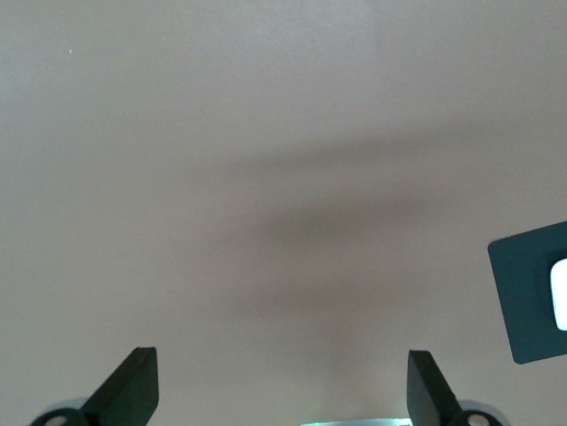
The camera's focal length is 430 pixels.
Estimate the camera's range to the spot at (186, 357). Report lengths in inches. 26.7 inches.
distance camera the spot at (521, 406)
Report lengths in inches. 25.1 inches.
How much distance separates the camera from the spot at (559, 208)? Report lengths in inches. 20.6 inches.
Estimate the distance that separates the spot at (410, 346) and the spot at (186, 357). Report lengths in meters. 0.343 meters.
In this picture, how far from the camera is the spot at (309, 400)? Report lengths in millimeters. 680 millimeters.
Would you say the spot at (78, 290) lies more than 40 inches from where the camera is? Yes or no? No.
